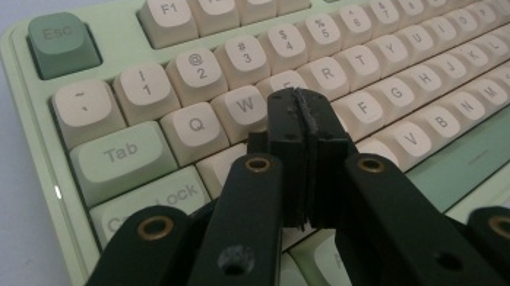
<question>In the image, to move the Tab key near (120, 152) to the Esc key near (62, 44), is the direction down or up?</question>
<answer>up</answer>
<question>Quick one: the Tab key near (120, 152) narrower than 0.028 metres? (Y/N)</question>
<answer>Y</answer>
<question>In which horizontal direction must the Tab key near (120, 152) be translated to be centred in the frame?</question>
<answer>right</answer>
